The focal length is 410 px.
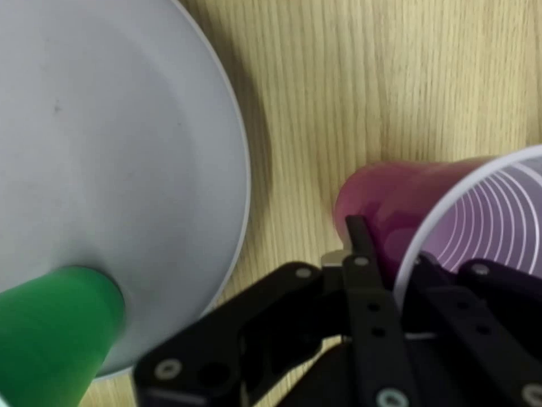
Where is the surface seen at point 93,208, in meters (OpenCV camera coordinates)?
(-0.104, 0.003, 0.247)

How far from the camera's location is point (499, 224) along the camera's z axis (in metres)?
0.18

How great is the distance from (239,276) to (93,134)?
0.12m

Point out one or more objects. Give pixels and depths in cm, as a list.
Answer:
- green cup [54,333]: 18.1 cm
- grey round plate [178,85]: 22.6 cm

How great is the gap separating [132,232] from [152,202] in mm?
22

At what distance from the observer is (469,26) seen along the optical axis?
0.697 ft

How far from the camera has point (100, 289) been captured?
238mm

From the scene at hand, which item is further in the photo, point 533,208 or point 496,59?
point 496,59

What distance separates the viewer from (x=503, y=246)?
0.18m

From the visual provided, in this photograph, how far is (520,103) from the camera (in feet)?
0.72

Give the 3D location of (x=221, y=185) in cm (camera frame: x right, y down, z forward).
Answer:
(-2.8, -1.0, 23.6)

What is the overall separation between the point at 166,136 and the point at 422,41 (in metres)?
0.15

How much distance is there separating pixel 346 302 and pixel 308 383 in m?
0.02

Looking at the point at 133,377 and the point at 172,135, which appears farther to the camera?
the point at 172,135

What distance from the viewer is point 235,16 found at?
0.22 metres

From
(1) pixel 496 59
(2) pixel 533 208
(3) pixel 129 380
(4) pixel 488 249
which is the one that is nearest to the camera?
(3) pixel 129 380

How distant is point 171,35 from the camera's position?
0.22m

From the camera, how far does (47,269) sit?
0.845 feet
